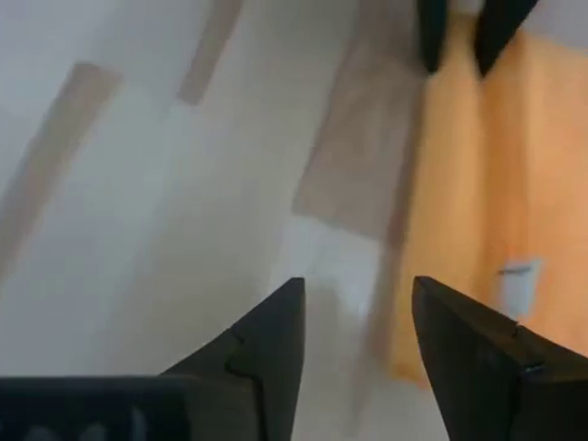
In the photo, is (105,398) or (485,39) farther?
(485,39)

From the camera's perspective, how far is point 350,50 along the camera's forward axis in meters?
0.161

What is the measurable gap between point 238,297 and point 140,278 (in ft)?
0.104

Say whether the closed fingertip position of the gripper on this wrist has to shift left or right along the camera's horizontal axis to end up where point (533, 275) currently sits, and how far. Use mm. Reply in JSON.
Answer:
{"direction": "right", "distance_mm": 74}

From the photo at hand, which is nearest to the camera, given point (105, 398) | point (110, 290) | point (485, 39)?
point (105, 398)

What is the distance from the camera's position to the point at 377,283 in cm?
14.4

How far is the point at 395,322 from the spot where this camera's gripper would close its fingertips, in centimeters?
4.3

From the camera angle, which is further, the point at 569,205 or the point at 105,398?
the point at 569,205

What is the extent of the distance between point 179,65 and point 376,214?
91 millimetres

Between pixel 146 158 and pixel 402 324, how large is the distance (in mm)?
106

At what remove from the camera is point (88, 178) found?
0.134 m

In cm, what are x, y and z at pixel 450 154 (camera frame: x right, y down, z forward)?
(6.2, -2.6, 15.4)

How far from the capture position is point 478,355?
68 millimetres

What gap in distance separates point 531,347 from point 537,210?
112 millimetres

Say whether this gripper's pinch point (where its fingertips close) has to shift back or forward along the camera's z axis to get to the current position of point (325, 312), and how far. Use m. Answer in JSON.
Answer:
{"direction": "forward", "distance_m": 0.030}

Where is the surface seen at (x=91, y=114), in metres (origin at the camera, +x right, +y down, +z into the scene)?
(-0.068, -0.036, 0.138)

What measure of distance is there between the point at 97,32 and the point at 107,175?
0.053 meters

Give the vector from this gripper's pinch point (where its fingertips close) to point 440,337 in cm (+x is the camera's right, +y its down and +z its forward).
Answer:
(1.3, 0.6, -2.4)

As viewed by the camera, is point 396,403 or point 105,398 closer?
point 105,398

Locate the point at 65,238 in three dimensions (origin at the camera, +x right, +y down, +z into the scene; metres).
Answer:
(-0.071, 0.006, 0.129)

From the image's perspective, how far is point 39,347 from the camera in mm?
122

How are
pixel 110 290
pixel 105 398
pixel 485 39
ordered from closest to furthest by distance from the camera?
pixel 105 398
pixel 110 290
pixel 485 39

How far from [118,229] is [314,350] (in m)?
0.076

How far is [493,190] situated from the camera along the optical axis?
0.156 m

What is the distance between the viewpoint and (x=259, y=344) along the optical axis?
0.067 m

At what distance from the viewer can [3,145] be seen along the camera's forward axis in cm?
13.1

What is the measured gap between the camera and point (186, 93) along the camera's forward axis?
0.145 meters
